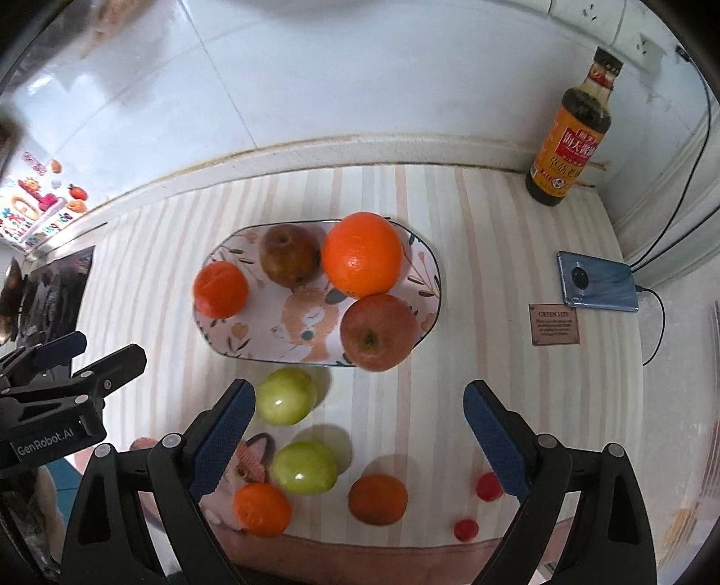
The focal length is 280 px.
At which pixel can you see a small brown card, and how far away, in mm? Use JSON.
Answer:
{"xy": [555, 324], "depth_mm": 263}

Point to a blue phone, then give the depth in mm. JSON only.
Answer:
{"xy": [596, 281], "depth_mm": 262}

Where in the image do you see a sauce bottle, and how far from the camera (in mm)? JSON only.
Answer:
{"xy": [569, 149], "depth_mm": 207}

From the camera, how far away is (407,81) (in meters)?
0.229

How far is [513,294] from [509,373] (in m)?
0.088

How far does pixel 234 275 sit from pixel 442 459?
0.282m

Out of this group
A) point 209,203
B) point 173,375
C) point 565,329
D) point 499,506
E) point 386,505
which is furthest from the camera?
point 209,203

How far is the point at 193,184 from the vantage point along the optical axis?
1.200ft

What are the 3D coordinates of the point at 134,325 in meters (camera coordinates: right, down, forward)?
(-0.341, 0.030, 0.323)

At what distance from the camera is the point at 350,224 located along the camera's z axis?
23.8cm

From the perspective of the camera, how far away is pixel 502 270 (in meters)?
0.288

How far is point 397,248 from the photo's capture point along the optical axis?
239mm

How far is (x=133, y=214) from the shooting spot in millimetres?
396

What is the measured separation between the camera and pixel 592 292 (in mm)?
259

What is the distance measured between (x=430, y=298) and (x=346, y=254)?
9.4cm

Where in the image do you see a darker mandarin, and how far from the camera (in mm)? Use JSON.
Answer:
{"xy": [378, 500], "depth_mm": 192}

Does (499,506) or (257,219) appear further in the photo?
(257,219)

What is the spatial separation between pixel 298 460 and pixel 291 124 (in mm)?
376

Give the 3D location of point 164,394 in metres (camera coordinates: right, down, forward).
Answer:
(-0.253, 0.117, 0.287)

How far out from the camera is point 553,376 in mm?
247

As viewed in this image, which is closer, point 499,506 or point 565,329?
point 499,506
